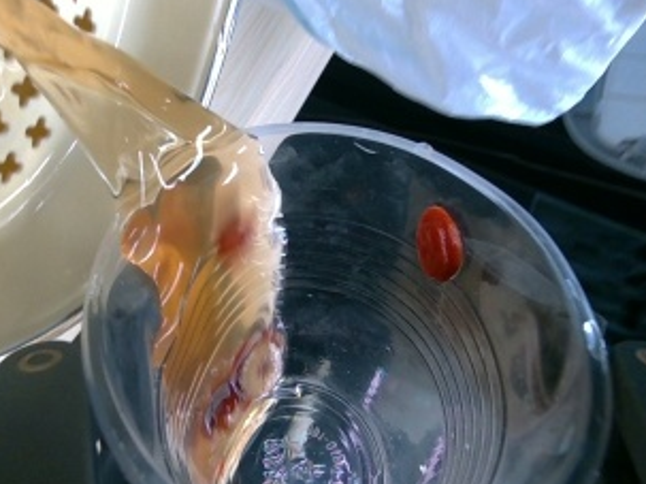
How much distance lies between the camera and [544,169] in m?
1.401

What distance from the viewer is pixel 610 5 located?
194mm

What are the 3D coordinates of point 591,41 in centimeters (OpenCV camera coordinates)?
(11.3, -8.5, 20.7)

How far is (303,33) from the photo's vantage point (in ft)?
1.725

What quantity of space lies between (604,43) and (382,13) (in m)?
0.096

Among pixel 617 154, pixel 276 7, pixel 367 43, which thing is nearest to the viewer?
pixel 367 43

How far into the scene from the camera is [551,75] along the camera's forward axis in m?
0.229

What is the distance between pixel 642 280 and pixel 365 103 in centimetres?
96.4

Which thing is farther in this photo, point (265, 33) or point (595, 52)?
point (265, 33)

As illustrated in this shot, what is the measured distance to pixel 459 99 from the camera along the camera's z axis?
254mm

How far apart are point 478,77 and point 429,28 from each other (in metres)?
0.035

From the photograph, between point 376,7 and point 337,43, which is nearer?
point 376,7

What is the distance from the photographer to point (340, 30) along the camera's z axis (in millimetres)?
253

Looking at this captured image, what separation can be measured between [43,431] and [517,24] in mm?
228

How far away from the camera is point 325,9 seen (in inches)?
9.55

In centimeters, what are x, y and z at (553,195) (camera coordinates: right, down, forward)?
(63.5, -13.1, 135.3)

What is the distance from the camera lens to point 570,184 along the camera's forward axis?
134.7 cm

